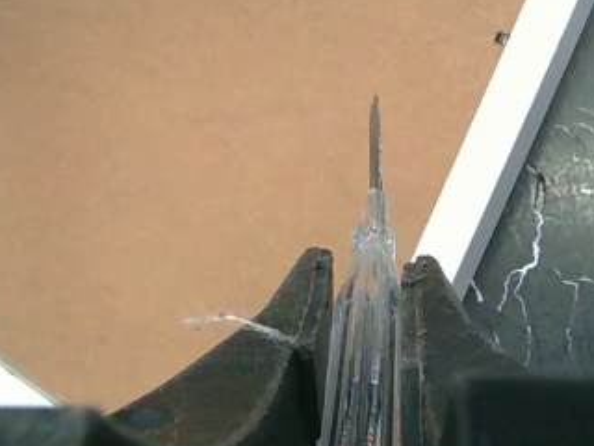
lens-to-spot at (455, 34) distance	30.1 centimetres.
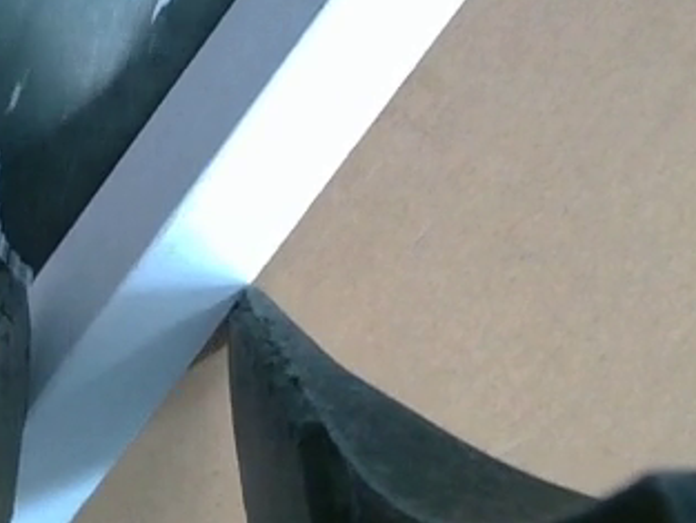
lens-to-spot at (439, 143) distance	16.7 centimetres.
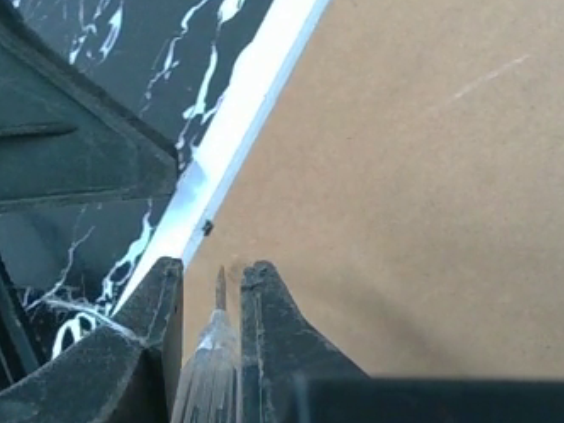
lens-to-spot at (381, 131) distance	21.0 centimetres.
